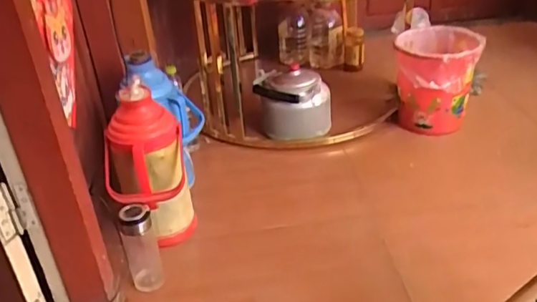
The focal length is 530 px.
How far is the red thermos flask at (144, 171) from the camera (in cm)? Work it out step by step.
Edges: (131, 76), (162, 246)
Actual span ≈ 38.3 cm
Span in pixels = √((162 - 131)² + (246 - 76)²) = 173 px
Distance from the camera = focal length × actual span / span in pixels = 530 × 38.3 / 173 = 117.3 cm
